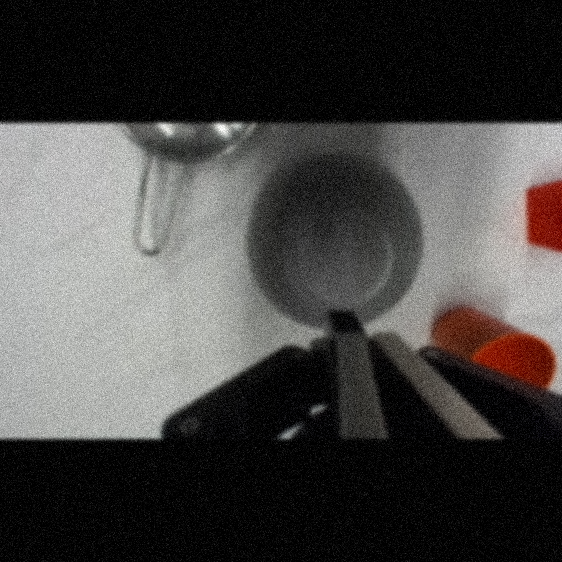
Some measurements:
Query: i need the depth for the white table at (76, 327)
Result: 344mm
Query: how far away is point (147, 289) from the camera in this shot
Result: 331mm
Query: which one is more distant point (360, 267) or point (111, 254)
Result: point (111, 254)
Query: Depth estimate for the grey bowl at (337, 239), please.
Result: 259mm
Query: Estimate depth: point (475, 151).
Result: 294mm
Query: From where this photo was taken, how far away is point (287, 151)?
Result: 293mm
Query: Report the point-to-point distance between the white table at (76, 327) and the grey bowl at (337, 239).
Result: 305mm
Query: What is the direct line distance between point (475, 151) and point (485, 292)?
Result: 148mm
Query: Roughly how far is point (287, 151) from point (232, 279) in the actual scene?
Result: 141mm
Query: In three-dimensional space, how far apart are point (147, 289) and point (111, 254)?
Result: 50mm
